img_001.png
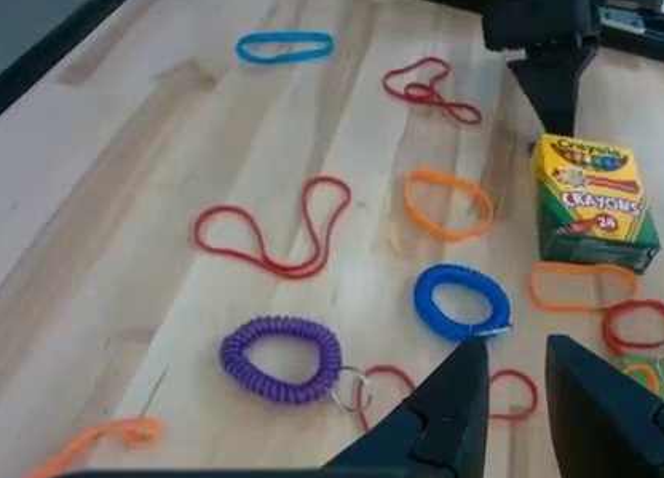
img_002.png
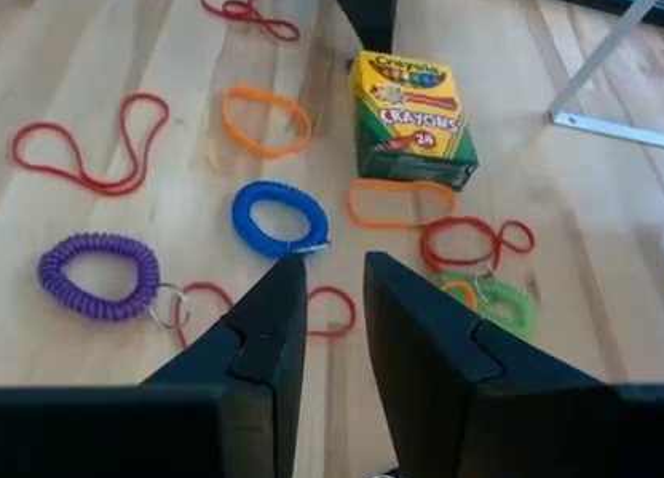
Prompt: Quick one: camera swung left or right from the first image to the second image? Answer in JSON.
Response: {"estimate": "right"}

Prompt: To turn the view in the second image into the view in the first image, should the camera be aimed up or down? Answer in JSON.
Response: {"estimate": "up"}

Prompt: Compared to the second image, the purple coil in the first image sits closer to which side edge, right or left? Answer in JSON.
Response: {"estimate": "right"}

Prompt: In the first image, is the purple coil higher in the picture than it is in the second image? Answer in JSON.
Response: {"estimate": "no"}

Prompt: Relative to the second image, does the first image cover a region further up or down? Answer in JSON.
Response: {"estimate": "up"}

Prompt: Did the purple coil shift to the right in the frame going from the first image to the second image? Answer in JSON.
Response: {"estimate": "no"}

